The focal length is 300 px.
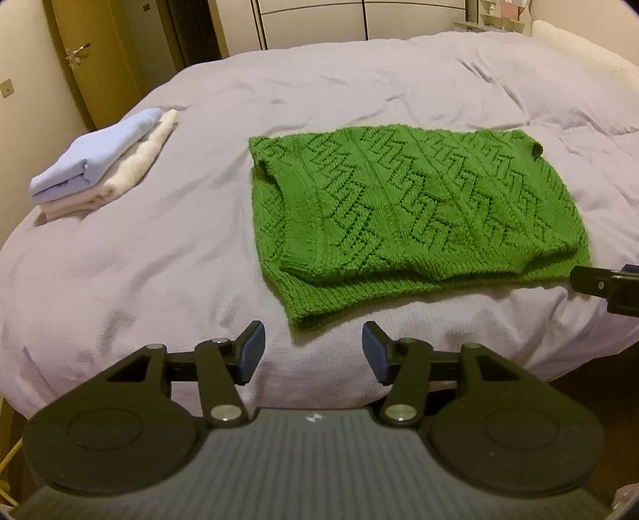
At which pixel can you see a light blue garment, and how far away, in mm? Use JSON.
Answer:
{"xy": [95, 164], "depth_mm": 359}

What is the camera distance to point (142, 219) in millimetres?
354

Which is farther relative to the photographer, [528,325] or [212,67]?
[212,67]

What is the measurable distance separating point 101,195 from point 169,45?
9.867ft

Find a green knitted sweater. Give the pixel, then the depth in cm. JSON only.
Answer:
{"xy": [403, 208], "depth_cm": 28.2}

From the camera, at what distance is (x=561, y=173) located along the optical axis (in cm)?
33.0

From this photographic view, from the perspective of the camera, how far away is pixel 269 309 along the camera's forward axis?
0.250 meters

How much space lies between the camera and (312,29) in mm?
1737

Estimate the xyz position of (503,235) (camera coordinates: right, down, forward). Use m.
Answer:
(0.185, -0.021, 0.253)

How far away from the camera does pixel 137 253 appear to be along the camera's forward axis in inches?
12.11

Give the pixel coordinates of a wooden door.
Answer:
(88, 60)

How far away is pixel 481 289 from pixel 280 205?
0.223 metres

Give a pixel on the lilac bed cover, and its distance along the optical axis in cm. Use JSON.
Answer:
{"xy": [139, 280], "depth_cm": 27.9}

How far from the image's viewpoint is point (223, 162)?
43.9 centimetres

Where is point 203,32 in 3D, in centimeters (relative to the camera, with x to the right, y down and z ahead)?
(-121.6, -242.2, 238.0)

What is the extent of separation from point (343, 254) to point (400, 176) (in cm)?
12.1

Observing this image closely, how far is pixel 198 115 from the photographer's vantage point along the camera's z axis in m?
0.610

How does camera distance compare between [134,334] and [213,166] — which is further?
[213,166]

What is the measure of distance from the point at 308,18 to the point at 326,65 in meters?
1.456

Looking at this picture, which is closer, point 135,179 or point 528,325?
point 528,325

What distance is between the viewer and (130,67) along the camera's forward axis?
1540 mm
